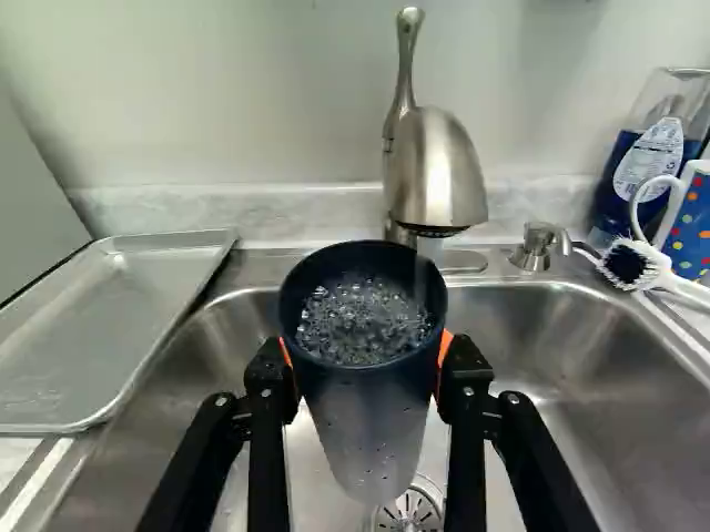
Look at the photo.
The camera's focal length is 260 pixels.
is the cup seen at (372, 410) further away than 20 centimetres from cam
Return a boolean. false
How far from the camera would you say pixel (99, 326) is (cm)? Somewhere near 30 centimetres.
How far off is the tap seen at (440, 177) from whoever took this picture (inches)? Around 5 inches.
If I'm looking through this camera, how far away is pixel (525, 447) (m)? The camera is 0.10 metres from pixel (525, 447).
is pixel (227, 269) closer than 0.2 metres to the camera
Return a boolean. false
